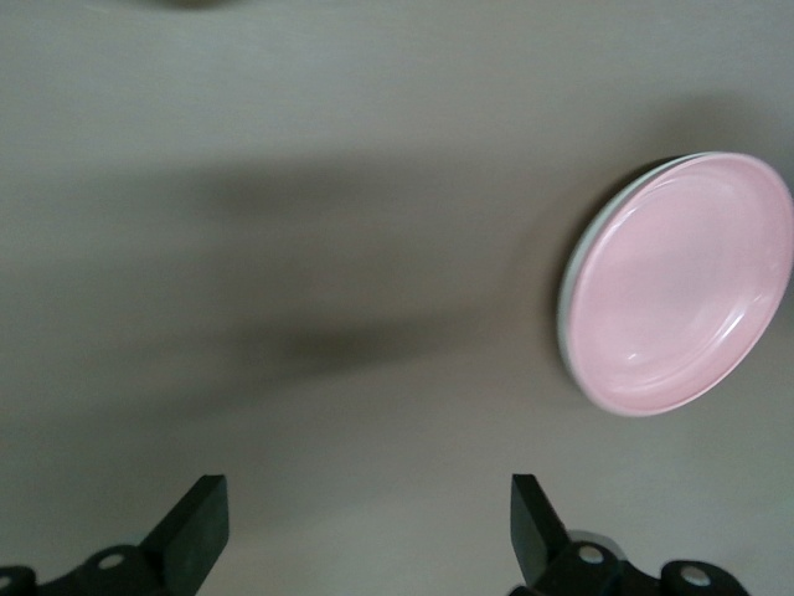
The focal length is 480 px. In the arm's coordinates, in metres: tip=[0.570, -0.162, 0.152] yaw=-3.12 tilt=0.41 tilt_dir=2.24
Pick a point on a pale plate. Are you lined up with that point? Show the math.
Pale plate: pixel (570, 299)
Spot straight below the gripper: (319, 308)
Error right in the image ~ 0.166 m
Error up in the image ~ -0.008 m
Image right, in the arm's axes = (cos(yaw), sin(yaw)) = (cos(-3.12), sin(-3.12)) = (-1.000, -0.022)
Image up, in the arm's axes = (-sin(yaw), cos(yaw)) = (0.022, -1.000)
Move = error right * image right + error up * image up = 0.166 * (-1.000, -0.022) + (-0.008) * (0.022, -1.000) = (-0.166, 0.004) m
New position = tip + move = (0.570, -0.162) + (-0.166, 0.004) = (0.404, -0.158) m
Length of the move = sqrt((-0.166)**2 + 0.004**2) = 0.166 m
Lined up (within 0.02 m)? 0.166 >= 0.02, so no
